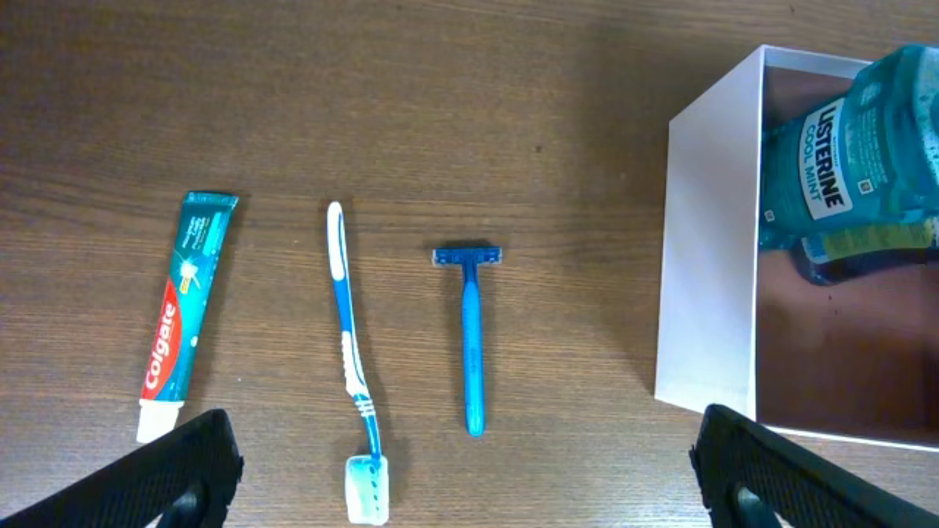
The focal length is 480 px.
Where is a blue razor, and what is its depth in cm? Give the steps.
Location: (467, 257)
Edge pixels: (467, 248), (467, 430)
Size in the image = 430 - 248 = 182 px
Real size ≈ 10.9 cm
Depth = focal length × real size / size in the image = 480 × 10.9 / 182 = 28.7 cm
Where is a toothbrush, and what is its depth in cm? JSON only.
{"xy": [367, 467], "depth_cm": 27.2}
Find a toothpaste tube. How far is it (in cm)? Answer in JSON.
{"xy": [207, 206], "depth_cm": 28.6}
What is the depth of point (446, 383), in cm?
29.3
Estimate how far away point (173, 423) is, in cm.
26.4
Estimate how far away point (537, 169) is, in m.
0.319
